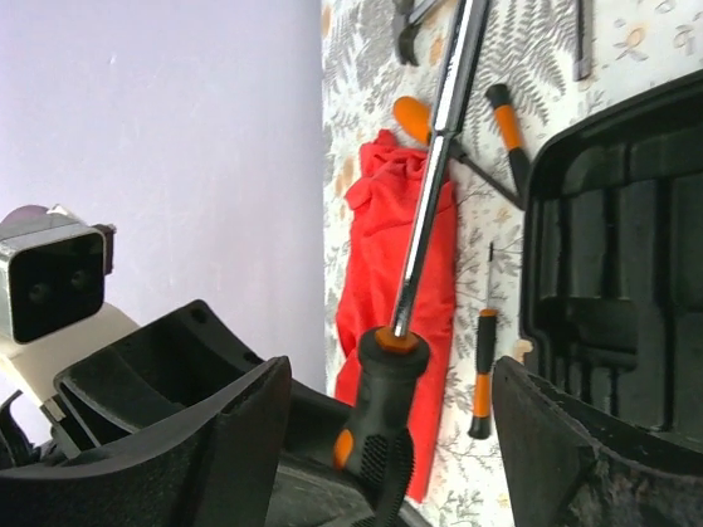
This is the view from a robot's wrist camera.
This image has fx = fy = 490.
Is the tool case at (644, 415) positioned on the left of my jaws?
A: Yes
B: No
B: No
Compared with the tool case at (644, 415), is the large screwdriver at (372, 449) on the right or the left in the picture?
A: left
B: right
A: left
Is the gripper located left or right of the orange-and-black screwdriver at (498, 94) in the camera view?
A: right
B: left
B: left
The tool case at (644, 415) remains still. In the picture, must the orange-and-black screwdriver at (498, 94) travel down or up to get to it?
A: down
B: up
A: down
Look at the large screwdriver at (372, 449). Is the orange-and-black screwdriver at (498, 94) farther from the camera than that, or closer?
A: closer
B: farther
B: farther
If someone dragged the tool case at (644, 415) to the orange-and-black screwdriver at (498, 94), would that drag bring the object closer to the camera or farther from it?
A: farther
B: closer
A: farther
